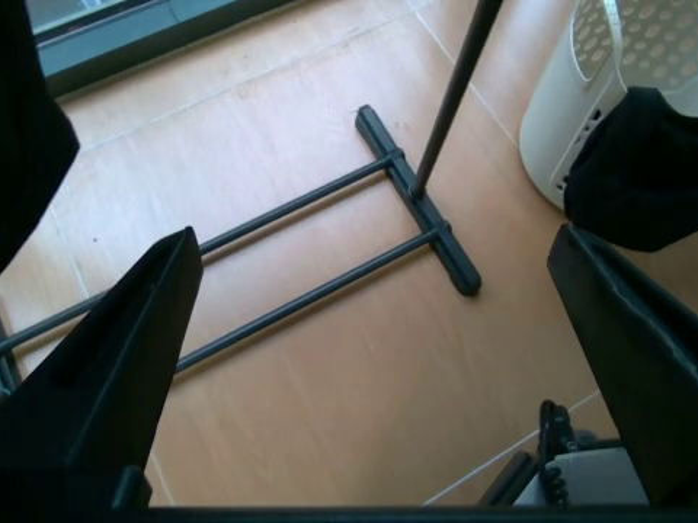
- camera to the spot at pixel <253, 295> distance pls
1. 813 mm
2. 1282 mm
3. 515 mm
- 1
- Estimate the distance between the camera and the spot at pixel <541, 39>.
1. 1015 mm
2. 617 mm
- 1
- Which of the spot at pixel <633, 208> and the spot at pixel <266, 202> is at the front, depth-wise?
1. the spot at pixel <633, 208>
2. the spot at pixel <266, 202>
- 1
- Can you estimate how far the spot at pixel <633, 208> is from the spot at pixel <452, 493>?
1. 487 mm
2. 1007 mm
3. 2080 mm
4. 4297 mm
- 1
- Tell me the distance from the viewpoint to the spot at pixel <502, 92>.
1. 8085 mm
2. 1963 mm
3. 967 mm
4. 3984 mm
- 3
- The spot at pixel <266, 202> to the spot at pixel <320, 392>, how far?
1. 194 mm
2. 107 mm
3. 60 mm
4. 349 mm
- 4
